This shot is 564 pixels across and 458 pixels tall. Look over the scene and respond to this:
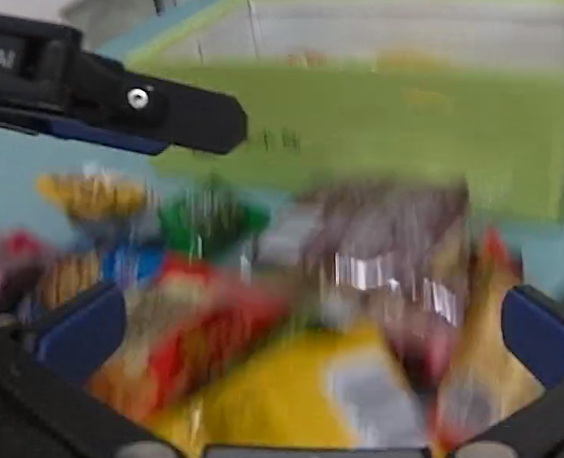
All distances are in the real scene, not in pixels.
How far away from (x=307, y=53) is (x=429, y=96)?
213 mm

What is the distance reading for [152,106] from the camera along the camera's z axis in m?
0.168

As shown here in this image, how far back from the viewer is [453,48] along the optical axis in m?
0.402

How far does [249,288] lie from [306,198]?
0.058 metres

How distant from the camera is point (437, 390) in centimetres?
18.6

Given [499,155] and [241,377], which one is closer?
[241,377]

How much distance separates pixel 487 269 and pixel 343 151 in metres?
0.127

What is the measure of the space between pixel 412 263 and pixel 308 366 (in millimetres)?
56

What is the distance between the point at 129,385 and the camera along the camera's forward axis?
0.196 meters

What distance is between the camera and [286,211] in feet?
0.866

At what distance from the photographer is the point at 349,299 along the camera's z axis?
0.218m

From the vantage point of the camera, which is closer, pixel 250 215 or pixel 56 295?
pixel 56 295

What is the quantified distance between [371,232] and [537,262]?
10.1 centimetres

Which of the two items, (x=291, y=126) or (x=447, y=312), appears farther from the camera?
(x=291, y=126)

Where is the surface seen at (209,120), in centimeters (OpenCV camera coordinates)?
(-2.3, -3.5, 18.4)

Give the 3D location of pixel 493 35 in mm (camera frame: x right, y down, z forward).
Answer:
(152, -137, 381)

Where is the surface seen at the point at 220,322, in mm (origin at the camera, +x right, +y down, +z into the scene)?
(-24, 36, 222)

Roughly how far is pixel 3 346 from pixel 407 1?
0.391 m

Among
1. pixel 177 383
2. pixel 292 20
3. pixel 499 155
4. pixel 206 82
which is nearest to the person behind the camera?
pixel 177 383

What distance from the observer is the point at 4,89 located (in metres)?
0.136

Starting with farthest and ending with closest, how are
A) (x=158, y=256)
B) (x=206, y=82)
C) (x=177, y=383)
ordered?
(x=206, y=82), (x=158, y=256), (x=177, y=383)

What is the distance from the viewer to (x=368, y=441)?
176 mm

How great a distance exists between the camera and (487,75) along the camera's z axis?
251 millimetres
